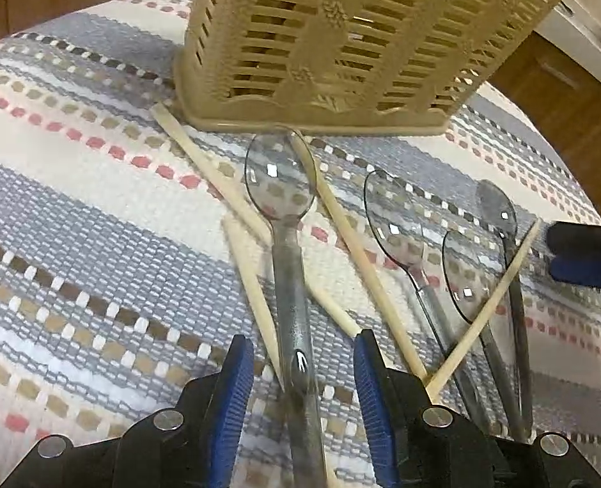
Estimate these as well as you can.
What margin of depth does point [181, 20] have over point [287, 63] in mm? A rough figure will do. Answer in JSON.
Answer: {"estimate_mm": 60}
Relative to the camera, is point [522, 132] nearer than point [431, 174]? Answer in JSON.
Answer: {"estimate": false}
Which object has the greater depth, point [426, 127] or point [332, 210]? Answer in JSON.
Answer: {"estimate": "point [426, 127]"}
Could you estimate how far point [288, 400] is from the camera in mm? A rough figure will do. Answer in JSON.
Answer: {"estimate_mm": 144}
